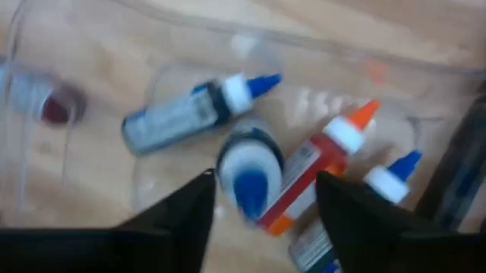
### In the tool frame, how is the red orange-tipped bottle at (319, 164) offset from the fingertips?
4.2 cm right, then 2.1 cm down, then 5.7 cm forward.

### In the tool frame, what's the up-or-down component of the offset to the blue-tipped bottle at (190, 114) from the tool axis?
1.1 cm up.

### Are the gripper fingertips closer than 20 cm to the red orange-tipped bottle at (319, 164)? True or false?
True.

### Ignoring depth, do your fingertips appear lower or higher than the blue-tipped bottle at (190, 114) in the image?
Lower.

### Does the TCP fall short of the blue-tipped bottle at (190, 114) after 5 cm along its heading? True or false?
True.

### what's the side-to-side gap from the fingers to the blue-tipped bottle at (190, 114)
4.7 cm left.

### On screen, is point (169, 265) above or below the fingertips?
Below.

